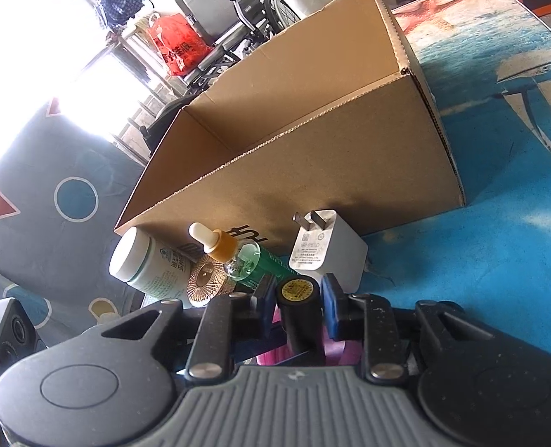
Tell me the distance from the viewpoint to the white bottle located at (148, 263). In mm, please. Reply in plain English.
The image puts the white bottle located at (148, 263) at a depth of 261 millimetres.

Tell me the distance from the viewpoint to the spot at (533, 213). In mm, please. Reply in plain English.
The image puts the spot at (533, 213) at a depth of 143 millimetres.

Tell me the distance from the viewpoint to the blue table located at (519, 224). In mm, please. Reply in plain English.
The image puts the blue table located at (519, 224) at a depth of 148 millimetres.

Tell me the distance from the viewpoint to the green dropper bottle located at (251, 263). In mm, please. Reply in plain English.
The image puts the green dropper bottle located at (251, 263) at a depth of 221 millimetres.

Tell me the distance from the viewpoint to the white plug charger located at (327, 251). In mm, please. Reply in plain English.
The image puts the white plug charger located at (327, 251) at a depth of 185 millimetres.

